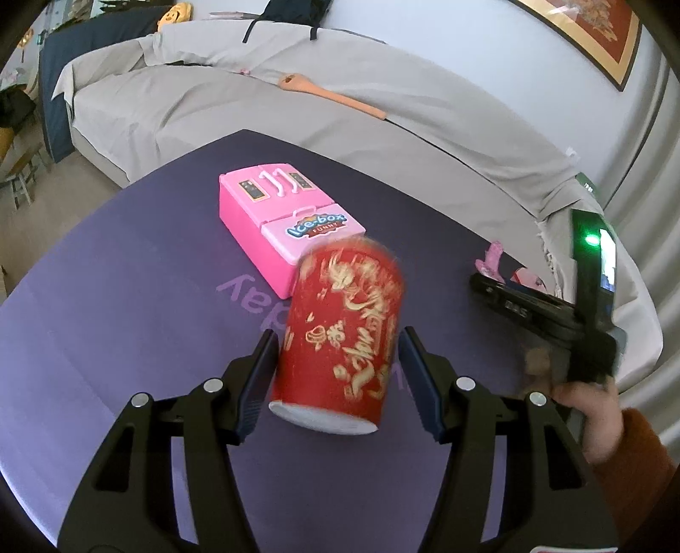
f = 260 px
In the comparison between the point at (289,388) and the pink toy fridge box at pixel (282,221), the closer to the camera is the point at (289,388).
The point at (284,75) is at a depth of 32 inches.
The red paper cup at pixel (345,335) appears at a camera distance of 4 inches.
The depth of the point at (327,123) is 21 inches.
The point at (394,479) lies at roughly 5 inches from the camera.
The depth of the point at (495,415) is 2 inches.
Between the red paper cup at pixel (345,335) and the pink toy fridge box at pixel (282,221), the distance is 4 inches.
